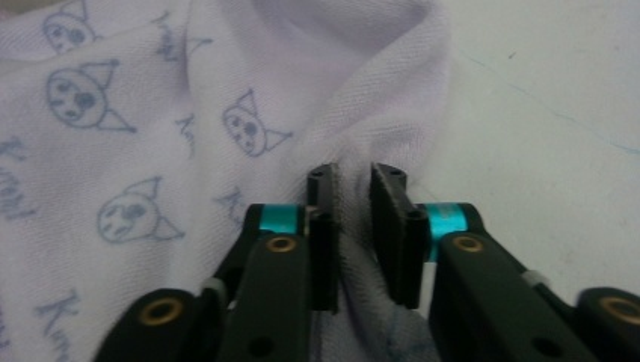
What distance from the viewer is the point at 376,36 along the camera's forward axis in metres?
0.14

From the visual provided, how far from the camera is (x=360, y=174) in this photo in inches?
4.15

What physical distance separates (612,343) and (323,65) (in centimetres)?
13.0

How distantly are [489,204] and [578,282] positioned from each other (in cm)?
3.3

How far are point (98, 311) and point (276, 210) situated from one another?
63 mm

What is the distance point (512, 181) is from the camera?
0.11 m

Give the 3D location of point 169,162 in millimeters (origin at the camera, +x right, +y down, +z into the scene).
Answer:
(-59, -7, 129)

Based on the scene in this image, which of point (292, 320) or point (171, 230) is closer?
point (292, 320)

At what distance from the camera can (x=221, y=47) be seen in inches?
5.88

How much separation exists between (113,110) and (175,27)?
1.94 inches

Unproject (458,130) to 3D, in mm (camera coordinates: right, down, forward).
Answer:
(53, -19, 126)

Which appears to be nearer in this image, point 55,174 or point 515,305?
point 515,305

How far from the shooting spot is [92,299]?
0.319ft

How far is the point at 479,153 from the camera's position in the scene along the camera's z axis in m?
0.12

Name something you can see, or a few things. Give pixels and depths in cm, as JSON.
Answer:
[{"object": "printed cloth", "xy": [150, 136], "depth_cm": 13.9}]

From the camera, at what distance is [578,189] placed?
110 mm

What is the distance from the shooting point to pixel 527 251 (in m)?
0.10

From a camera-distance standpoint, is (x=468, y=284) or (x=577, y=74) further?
(x=577, y=74)
